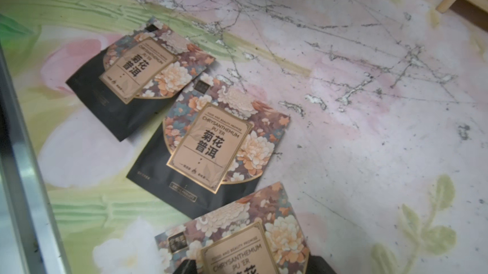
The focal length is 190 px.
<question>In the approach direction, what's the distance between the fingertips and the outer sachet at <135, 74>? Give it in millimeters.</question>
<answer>89 millimeters.</answer>
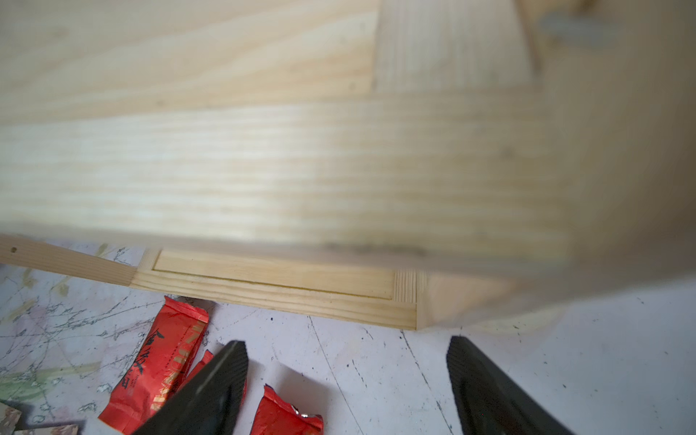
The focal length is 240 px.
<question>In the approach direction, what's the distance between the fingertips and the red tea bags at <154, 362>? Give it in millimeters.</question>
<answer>77 millimeters.</answer>
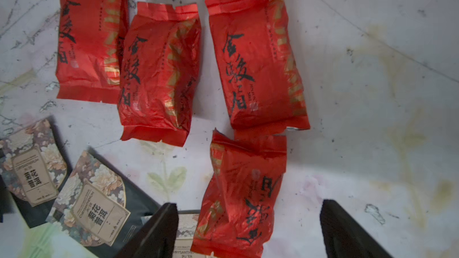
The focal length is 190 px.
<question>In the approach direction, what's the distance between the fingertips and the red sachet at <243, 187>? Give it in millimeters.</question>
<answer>29 millimeters.</answer>
